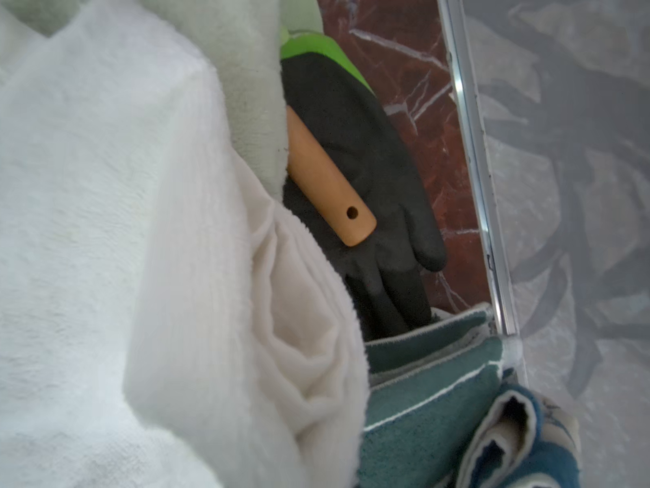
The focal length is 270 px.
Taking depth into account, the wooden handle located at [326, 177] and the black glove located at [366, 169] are 0.036 meters apart.
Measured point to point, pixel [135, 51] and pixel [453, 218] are 0.232 meters apart.
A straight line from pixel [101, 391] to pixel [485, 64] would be 0.322 meters long.
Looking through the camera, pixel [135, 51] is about 0.062 meters away.
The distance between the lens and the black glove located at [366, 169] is 0.179 meters.
